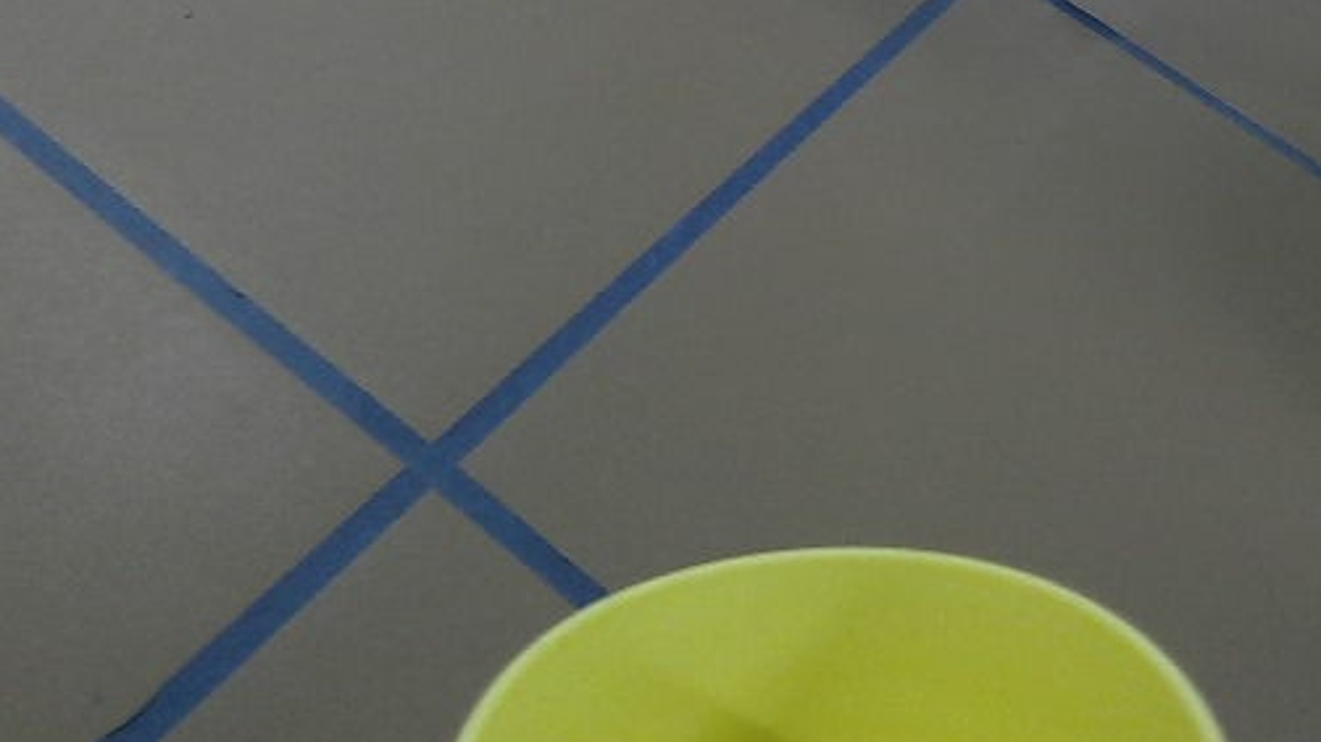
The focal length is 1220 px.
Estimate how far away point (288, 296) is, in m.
0.380
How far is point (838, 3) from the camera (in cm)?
55.4
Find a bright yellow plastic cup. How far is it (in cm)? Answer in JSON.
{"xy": [827, 703], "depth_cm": 18.8}
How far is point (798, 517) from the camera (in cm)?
38.3
